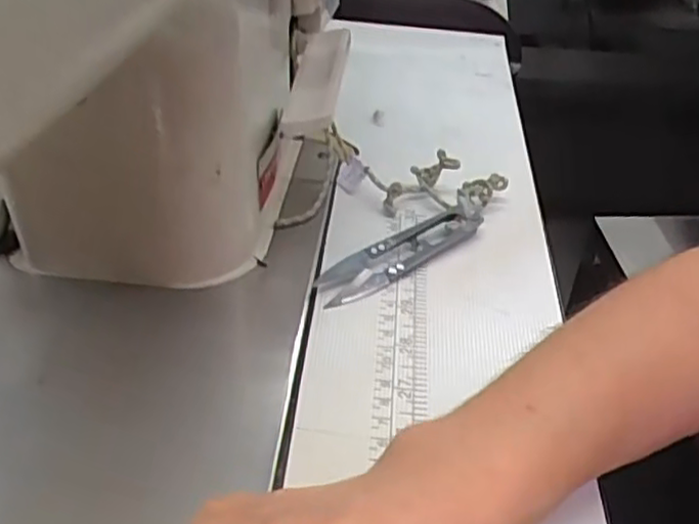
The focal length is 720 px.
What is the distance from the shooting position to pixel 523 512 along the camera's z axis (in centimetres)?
20.7

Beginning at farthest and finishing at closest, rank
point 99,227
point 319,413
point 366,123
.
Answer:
point 366,123 > point 99,227 > point 319,413

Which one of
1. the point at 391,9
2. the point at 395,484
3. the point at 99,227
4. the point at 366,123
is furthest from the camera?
the point at 391,9

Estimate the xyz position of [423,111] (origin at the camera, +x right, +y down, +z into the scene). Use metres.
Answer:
(0.052, -0.107, 0.504)

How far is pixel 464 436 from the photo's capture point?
0.22m

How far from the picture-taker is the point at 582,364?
0.804 feet

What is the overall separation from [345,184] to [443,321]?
0.393 ft

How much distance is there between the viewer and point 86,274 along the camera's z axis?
1.127 feet

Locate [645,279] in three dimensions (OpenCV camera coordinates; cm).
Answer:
(12.4, 0.8, 29.5)

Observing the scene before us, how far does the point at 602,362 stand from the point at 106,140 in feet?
0.70

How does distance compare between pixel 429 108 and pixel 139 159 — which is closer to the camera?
pixel 139 159

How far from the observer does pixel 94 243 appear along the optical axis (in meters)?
0.33

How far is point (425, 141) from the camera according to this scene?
49.1cm

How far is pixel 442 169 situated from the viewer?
1.353ft

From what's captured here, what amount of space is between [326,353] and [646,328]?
0.430 feet

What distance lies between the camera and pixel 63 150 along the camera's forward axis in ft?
1.00

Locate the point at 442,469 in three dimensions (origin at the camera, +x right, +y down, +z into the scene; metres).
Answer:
(0.027, 0.061, 0.209)

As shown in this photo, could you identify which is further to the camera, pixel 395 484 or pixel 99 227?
pixel 99 227

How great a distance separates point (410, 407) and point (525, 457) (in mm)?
88

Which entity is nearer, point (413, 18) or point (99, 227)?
point (99, 227)

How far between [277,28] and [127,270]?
162 millimetres

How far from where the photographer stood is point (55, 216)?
323 mm

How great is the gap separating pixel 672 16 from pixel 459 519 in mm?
2794
